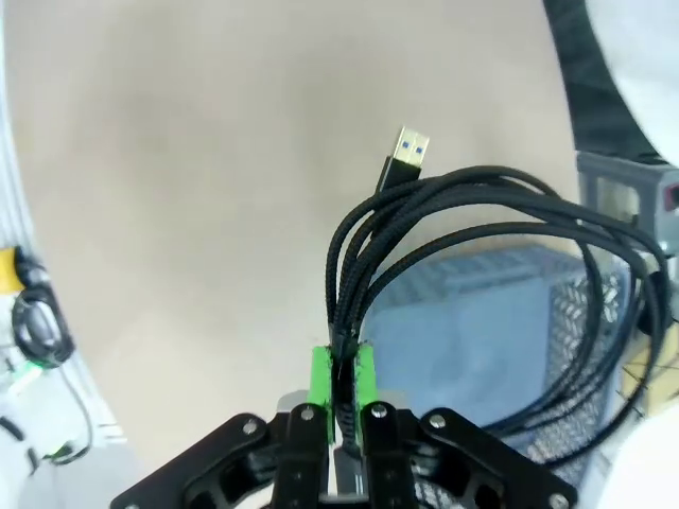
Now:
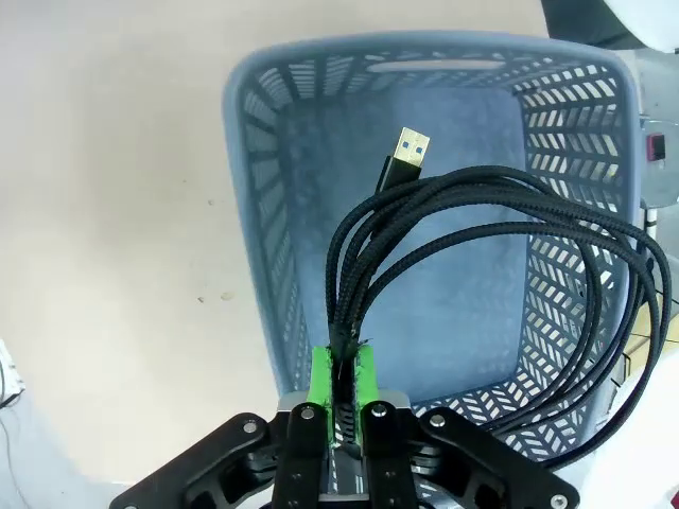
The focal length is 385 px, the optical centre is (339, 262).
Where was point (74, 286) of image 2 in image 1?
[194, 393]
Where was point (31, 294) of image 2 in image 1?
[150, 395]
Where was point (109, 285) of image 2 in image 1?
[227, 393]
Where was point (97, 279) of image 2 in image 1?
[216, 389]
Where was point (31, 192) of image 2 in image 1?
[149, 322]
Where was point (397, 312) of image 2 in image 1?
[449, 406]
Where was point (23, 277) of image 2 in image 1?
[143, 383]
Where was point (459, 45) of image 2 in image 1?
[511, 287]
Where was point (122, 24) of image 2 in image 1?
[225, 192]
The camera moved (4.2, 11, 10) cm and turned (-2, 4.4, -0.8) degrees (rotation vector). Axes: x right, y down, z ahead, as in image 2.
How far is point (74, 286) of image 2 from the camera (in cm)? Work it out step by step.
Match in image 1: (194, 393)
Lens distortion: too large to triangulate
Estimated depth ≈ 28.8 cm
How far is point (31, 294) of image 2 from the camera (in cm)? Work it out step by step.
Match in image 1: (150, 395)
Lens distortion: too large to triangulate
Estimated depth ≈ 28.5 cm
